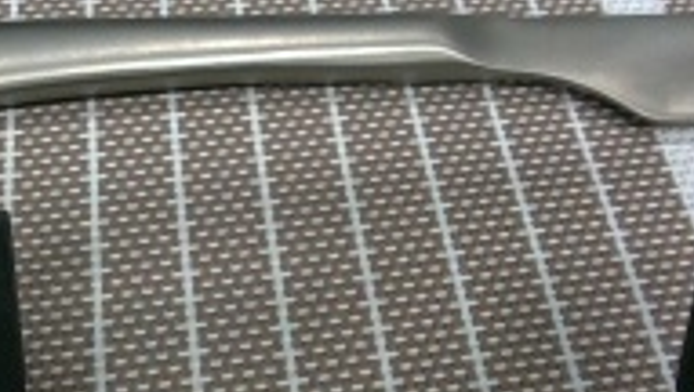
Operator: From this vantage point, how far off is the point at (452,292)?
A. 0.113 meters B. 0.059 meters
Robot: A
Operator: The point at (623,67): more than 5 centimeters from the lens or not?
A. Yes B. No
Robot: A
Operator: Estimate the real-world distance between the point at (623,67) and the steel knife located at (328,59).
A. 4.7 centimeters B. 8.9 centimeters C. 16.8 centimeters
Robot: A
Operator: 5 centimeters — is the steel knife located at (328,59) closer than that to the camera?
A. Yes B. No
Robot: B
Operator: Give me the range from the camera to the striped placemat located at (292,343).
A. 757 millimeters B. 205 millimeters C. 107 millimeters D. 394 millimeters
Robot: C
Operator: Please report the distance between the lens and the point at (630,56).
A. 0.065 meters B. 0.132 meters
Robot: B
